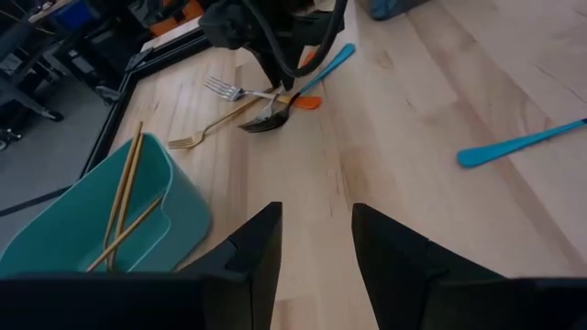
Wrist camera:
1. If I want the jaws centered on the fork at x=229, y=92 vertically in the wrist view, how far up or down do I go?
0.3 inches up
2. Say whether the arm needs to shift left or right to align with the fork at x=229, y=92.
left
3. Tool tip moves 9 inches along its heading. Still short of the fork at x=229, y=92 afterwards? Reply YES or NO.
YES
